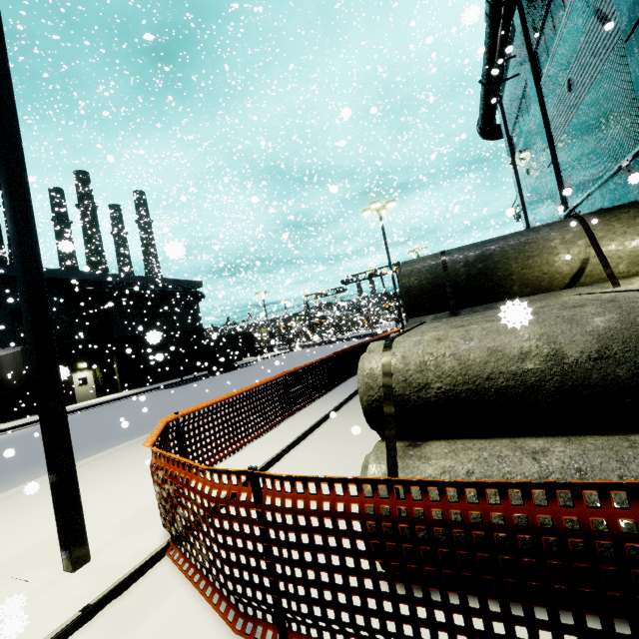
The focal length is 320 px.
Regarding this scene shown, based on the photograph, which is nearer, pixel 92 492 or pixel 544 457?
pixel 544 457

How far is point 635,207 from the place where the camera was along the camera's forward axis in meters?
7.18

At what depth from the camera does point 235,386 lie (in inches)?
728

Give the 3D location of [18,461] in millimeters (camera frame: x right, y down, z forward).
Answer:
(-9525, 4502, 10109)

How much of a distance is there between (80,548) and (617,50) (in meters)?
15.1

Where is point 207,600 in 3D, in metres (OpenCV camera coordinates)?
(-0.95, 2.37, 2.70)

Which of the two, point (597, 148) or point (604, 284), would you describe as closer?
point (604, 284)

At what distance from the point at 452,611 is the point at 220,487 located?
5.43 ft

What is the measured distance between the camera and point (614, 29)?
8445mm

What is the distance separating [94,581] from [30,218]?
12.4 feet

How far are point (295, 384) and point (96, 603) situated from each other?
19.2 feet

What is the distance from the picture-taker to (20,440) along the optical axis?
14172 mm

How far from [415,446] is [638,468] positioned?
4.66 ft

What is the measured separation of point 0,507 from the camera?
18.3 ft

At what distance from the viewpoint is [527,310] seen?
1.90m

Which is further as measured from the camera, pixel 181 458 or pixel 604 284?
pixel 604 284

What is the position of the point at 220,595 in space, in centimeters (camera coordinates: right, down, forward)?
(-82, 229, 265)

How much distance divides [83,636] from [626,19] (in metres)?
14.3

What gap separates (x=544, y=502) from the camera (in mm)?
2105

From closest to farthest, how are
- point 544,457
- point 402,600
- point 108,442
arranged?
1. point 402,600
2. point 544,457
3. point 108,442

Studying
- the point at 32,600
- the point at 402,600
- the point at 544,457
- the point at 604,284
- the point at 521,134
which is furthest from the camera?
the point at 521,134

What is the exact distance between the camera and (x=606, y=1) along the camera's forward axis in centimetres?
853

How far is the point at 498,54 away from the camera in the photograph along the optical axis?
15.2 metres
